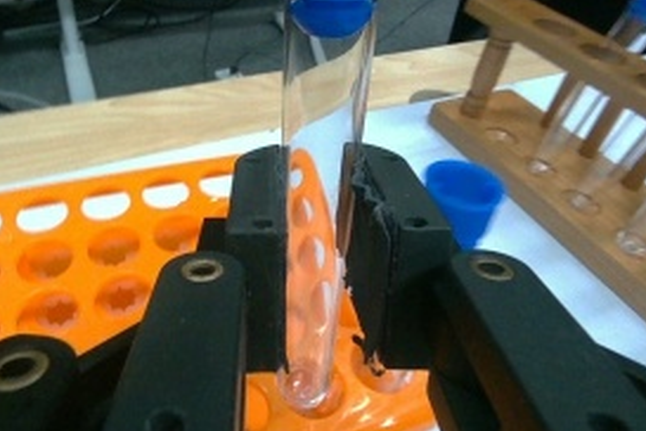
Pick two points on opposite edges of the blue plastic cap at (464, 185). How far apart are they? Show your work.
Physical span ≈ 1.6 cm
Opposite edges: (449, 159), (487, 225)
Span in the image = √((487 - 449)² + (225 - 159)²) = 76 px
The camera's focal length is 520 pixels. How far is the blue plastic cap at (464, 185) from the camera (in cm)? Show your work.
Distance from the camera = focal length · physical span / span in the image = 520 · 1.6 / 76 = 10.9 cm
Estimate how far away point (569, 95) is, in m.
0.274
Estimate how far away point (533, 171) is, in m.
0.281
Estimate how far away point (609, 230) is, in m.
0.250
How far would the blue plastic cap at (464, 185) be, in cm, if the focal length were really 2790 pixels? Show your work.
Distance from the camera = focal length · physical span / span in the image = 2790 · 1.6 / 76 = 58.7 cm
